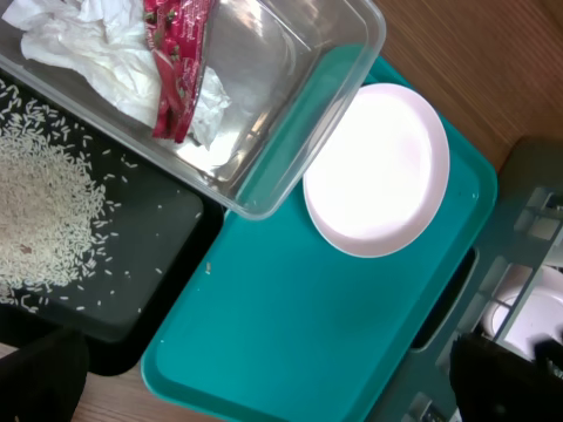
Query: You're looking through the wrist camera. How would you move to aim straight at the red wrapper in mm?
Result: The offset is 73mm left and 79mm up.
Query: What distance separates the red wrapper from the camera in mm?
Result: The red wrapper sits about 283mm away.
